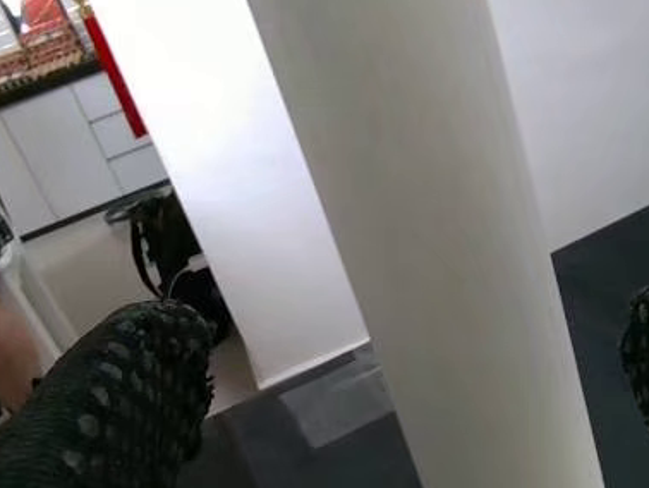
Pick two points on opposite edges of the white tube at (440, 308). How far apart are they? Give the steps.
Actual size ~ 3.6 cm
Edge pixels: (371, 330), (552, 273)
Apparent size = sqrt((552 - 371)**2 + (330 - 273)**2) = 190 px
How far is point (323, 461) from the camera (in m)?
0.377
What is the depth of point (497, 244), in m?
0.121
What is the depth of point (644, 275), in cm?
44.2
